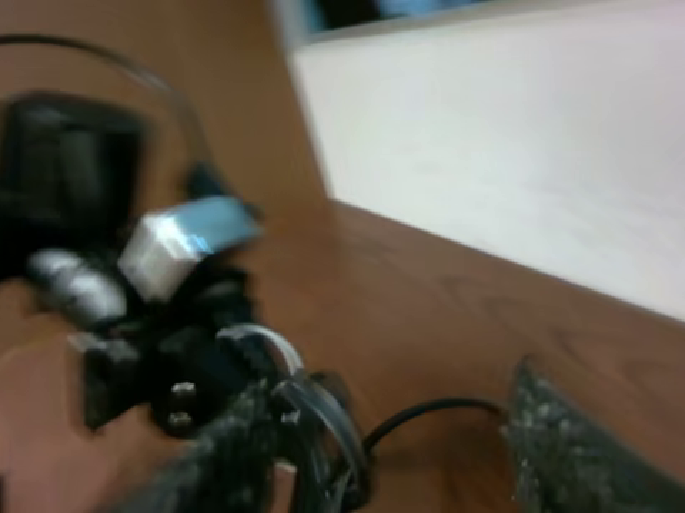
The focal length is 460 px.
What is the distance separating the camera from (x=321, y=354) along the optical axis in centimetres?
65.4

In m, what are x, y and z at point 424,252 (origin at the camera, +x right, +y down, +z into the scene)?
(0.147, -0.007, 0.817)

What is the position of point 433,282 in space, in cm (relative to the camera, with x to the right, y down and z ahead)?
(14.6, 4.2, 73.1)

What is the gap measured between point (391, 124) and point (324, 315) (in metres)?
0.36

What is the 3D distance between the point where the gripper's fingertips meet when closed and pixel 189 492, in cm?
4.0

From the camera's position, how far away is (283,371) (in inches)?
9.41

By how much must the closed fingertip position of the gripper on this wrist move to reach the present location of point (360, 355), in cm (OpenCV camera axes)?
(1.9, 10.0, 53.3)

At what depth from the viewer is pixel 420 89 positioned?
728 millimetres

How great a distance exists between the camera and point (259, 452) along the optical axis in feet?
0.32

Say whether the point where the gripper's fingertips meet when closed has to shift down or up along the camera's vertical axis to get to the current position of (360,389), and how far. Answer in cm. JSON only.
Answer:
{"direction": "down", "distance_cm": 13.0}

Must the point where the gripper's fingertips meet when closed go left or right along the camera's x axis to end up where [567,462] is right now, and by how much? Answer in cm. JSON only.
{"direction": "right", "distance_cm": 2.6}

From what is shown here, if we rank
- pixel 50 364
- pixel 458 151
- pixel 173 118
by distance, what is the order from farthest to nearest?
pixel 173 118, pixel 50 364, pixel 458 151

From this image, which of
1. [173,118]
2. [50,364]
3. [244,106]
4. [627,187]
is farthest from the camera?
[244,106]

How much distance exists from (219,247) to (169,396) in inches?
3.32

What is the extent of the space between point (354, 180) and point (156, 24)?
479 millimetres

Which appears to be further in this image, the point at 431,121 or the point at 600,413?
the point at 431,121

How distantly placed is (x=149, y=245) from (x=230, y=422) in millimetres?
144

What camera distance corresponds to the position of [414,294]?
0.72m

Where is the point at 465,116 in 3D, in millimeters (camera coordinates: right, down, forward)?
(184, -208, 673)

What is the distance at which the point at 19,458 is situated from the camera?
0.64m

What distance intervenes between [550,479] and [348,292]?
2.325ft

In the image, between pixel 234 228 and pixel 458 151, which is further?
pixel 458 151

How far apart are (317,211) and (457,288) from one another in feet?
1.62

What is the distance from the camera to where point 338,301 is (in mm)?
756

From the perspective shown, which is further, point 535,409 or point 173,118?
point 173,118

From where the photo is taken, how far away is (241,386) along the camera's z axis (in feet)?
0.73

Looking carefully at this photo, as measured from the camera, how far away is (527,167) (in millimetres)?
620
